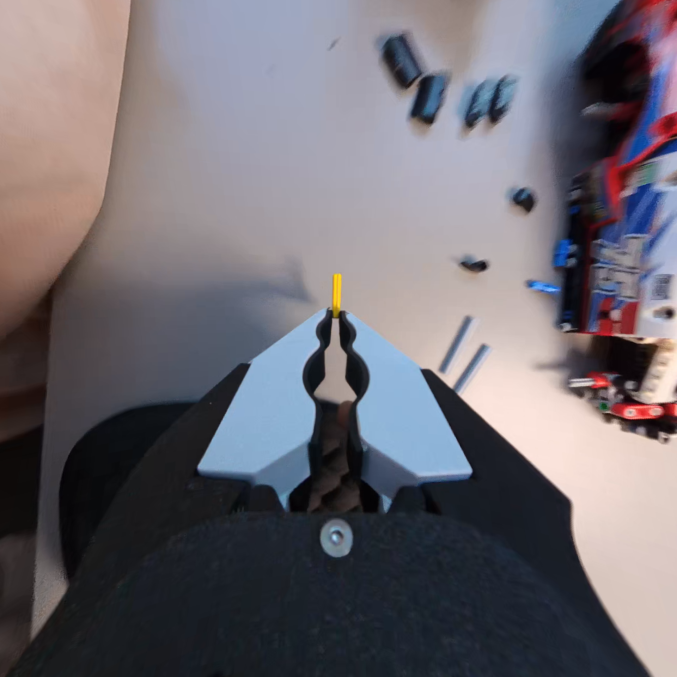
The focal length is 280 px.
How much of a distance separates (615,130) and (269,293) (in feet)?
0.755

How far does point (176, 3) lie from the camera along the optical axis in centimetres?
15.0

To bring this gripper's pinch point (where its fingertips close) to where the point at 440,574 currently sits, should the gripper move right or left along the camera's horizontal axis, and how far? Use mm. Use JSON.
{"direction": "right", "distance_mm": 16}

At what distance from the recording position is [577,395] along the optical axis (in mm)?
189

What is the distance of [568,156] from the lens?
0.573 feet

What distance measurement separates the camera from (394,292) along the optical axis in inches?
6.85

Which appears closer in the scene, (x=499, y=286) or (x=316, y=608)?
(x=316, y=608)

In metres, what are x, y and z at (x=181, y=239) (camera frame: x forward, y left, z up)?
(0.162, 0.089, 0.056)

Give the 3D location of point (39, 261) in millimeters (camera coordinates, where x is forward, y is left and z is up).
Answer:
(131, 138, 36)

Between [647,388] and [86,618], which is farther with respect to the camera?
[647,388]

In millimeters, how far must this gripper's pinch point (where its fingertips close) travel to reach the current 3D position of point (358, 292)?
27

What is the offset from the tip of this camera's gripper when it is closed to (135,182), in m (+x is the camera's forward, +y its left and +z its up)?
(0.004, 0.112, 0.072)

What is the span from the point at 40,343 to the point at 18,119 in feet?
0.377

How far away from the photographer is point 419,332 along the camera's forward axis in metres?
0.178

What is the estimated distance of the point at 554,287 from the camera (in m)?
0.176

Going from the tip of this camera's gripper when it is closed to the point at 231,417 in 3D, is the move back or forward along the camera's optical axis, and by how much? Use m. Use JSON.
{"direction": "back", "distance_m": 0.076}

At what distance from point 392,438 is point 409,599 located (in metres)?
0.032

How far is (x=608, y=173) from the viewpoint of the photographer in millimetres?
153

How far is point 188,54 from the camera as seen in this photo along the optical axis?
0.503 feet

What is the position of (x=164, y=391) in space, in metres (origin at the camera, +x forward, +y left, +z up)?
(0.168, 0.103, -0.031)

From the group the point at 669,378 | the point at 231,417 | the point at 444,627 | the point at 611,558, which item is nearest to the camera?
the point at 444,627

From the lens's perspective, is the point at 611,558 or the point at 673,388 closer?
the point at 673,388

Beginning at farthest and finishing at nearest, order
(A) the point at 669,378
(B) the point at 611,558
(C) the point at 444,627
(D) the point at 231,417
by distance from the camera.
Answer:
(B) the point at 611,558 → (A) the point at 669,378 → (D) the point at 231,417 → (C) the point at 444,627

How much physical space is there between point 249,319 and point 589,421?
0.233 metres

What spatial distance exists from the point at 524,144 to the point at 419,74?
0.075 m

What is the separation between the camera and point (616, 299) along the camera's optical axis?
0.516 ft

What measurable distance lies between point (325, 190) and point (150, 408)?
0.529 feet
